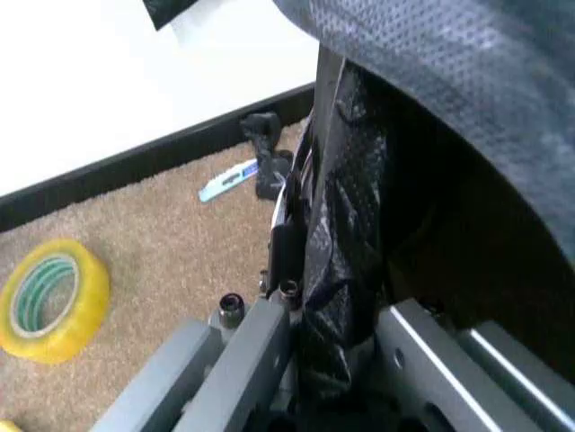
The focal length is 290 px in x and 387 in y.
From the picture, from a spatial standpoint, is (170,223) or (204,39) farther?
(170,223)

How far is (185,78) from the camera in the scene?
0.404 m

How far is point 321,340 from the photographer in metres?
0.087

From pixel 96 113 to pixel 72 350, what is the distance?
239 mm

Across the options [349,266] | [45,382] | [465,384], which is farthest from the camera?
[45,382]

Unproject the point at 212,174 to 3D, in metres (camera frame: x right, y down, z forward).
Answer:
(-0.123, -0.054, 0.485)

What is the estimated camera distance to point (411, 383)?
3.00 inches

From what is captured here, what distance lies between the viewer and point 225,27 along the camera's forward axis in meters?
0.375

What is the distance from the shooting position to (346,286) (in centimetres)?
8.4

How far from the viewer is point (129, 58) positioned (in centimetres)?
36.1

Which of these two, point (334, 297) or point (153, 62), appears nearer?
point (334, 297)

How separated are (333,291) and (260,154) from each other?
0.412 metres

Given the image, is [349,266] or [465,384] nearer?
[465,384]

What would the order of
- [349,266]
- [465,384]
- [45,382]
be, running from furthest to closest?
[45,382]
[349,266]
[465,384]

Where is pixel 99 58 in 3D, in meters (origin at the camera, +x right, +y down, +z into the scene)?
(-0.229, -0.145, 0.351)

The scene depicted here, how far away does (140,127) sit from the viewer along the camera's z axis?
43.2 cm

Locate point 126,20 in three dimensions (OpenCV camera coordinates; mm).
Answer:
(-186, -171, 333)

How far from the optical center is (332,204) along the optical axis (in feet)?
0.287

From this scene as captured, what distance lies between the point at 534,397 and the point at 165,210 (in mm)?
473

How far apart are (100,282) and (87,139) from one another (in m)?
0.155

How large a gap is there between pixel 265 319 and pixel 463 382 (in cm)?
4.9

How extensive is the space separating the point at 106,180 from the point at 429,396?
51.9 centimetres

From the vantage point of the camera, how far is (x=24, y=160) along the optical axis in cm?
40.6
